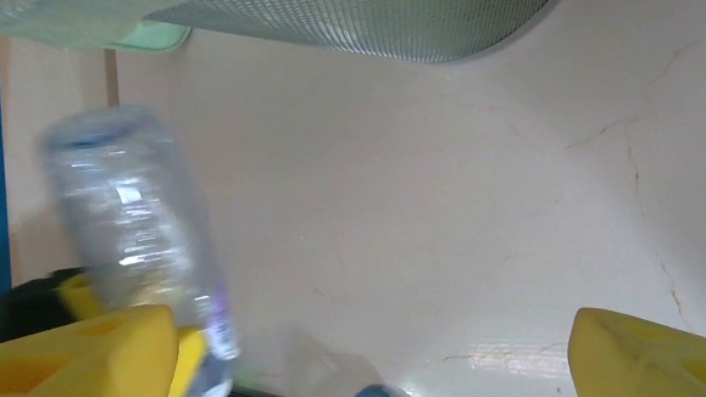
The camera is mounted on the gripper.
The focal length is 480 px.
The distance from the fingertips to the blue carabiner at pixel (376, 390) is 35.9 cm.
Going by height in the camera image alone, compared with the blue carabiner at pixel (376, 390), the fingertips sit higher.
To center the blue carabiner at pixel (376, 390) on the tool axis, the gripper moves 0.4 cm right and 29.2 cm down.
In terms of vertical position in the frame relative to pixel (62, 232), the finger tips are further down.
